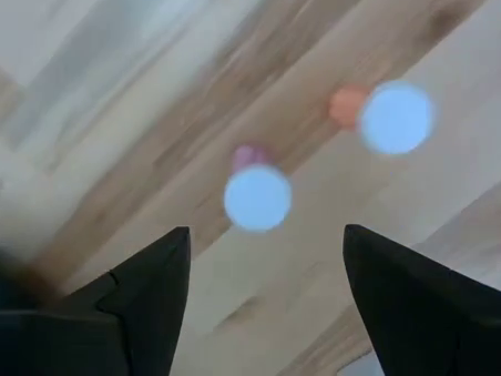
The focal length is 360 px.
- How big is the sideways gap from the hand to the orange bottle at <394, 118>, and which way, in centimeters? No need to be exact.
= 5 to the right
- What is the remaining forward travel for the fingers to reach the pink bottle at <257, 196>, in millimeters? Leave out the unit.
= 34
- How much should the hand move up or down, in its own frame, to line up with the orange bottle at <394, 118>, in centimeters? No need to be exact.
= 3 up
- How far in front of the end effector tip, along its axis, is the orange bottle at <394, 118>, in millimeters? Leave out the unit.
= 37
